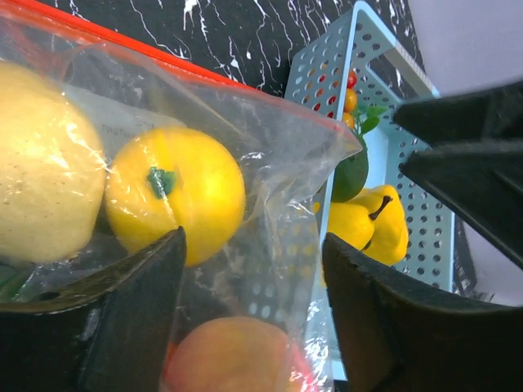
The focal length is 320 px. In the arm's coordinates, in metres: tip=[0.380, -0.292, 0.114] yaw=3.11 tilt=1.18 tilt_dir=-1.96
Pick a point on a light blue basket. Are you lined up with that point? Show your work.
Light blue basket: at (328, 69)
Where the gripper would land if lowered straight down: (217, 240)
Offset right in the picture ≈ 0.109 m
Offset up in the picture ≈ 0.147 m
Picture right, in the arm's axes = (cos(yaw), sin(yaw)) = (cos(3.11), sin(3.11)) = (-1.000, 0.032)
Picture up, in the arm's axes = (-sin(yaw), cos(yaw)) = (-0.032, -1.000)
Move = offset right × picture right + offset up × picture up = 0.109 × (-1.000, 0.032) + 0.147 × (-0.032, -1.000) = (-0.114, -0.144) m
New position = tip + move = (0.380, -0.292) + (-0.114, -0.144) = (0.266, -0.436) m
Distance to move = √((-0.114)² + (-0.144)²) = 0.184 m
Lined up (within 0.02 m)? 0.184 ≥ 0.02, so no
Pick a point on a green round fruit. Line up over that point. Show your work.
Green round fruit: at (351, 171)
Where the gripper would land if lowered straight down: (217, 240)
Offset right in the picture ≈ 0.142 m
Offset up in the picture ≈ 0.064 m
Picture right, in the arm's axes = (cos(yaw), sin(yaw)) = (cos(3.11), sin(3.11)) = (-1.000, 0.032)
Picture up, in the arm's axes = (-sin(yaw), cos(yaw)) = (-0.032, -1.000)
Move = offset right × picture right + offset up × picture up = 0.142 × (-1.000, 0.032) + 0.064 × (-0.032, -1.000) = (-0.144, -0.059) m
New position = tip + move = (0.380, -0.292) + (-0.144, -0.059) = (0.236, -0.351) m
Distance to move = √((-0.144)² + (-0.059)²) = 0.156 m
Already lined up (within 0.02 m)? 0.156 ≥ 0.02, so no
